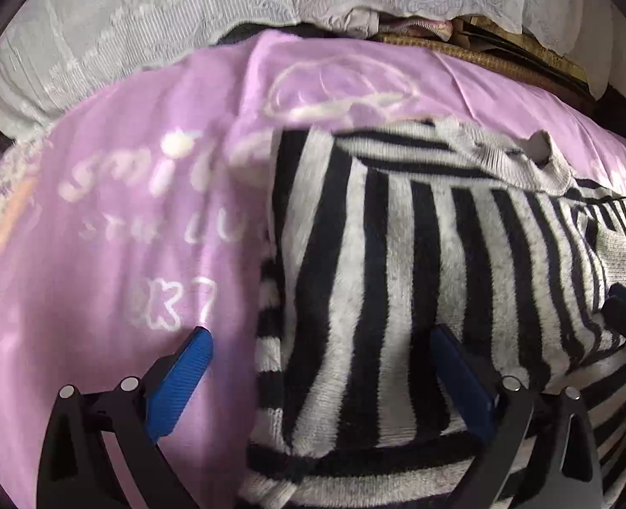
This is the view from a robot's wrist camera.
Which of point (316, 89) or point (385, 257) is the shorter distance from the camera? point (385, 257)
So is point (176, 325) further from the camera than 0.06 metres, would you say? Yes
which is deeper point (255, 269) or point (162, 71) point (162, 71)
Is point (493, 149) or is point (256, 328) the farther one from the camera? point (493, 149)
